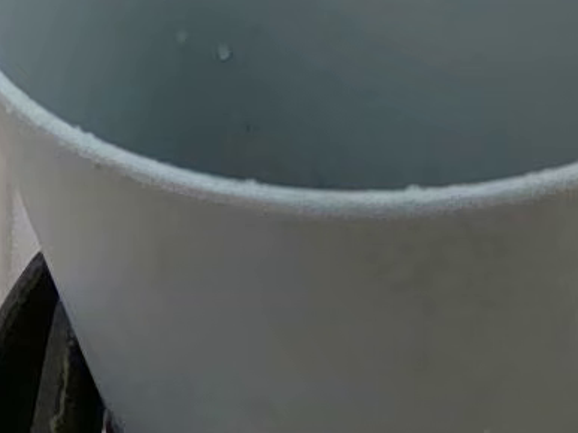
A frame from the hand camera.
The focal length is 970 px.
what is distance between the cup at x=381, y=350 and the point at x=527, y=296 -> 1.1 centimeters
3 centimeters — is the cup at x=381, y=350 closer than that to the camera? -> No
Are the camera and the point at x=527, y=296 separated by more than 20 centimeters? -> No
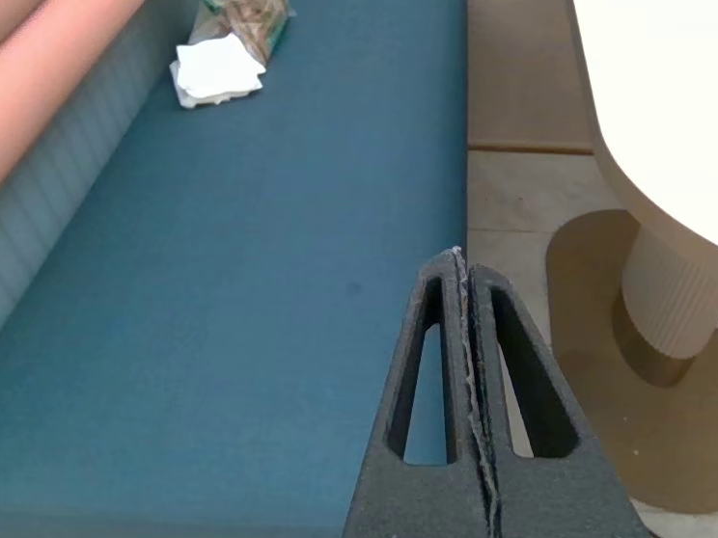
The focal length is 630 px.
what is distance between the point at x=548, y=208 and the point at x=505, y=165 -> 18.5 centimeters
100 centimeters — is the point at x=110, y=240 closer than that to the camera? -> Yes
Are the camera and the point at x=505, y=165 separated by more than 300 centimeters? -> No
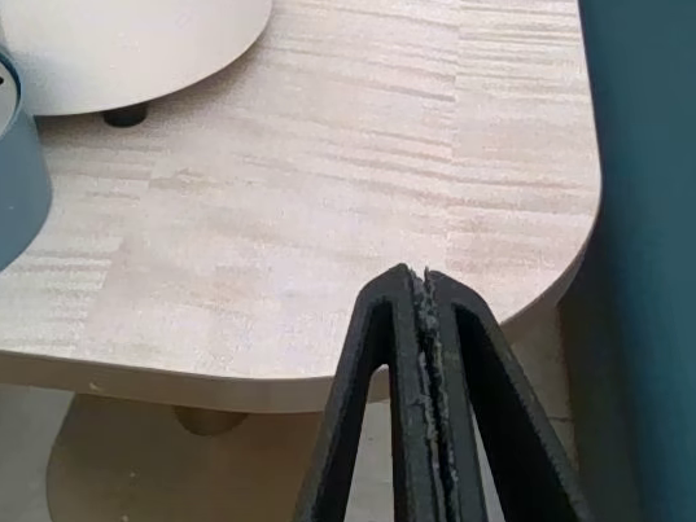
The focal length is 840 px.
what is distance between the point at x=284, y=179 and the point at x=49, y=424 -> 87.5 centimeters
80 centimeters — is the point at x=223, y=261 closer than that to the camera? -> Yes
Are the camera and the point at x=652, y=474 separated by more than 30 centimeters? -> Yes
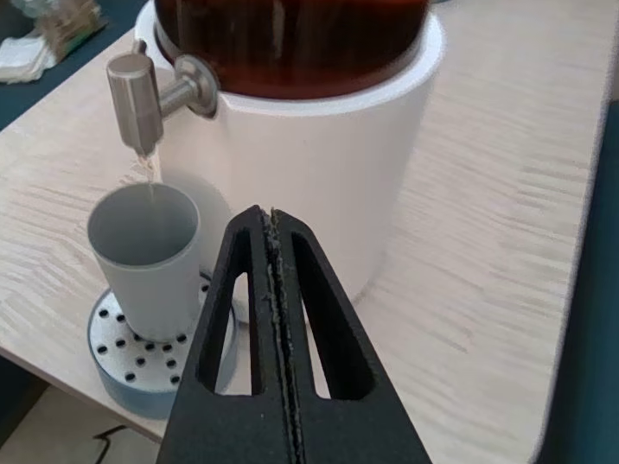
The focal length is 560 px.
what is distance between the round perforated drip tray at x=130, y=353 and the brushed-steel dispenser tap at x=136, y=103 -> 20.9 centimeters
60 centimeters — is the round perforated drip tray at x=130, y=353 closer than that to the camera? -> Yes
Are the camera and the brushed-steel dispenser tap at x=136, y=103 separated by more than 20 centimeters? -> Yes
